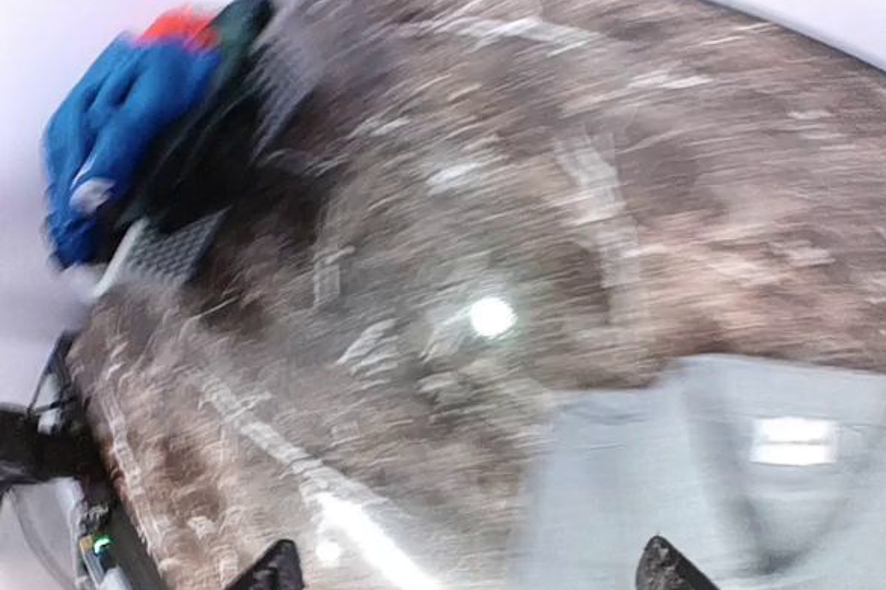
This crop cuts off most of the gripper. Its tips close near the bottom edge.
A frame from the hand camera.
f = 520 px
my fingertips and the blue cloth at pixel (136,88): how far apart, in centimeters? Just the number.
Answer:
42.9
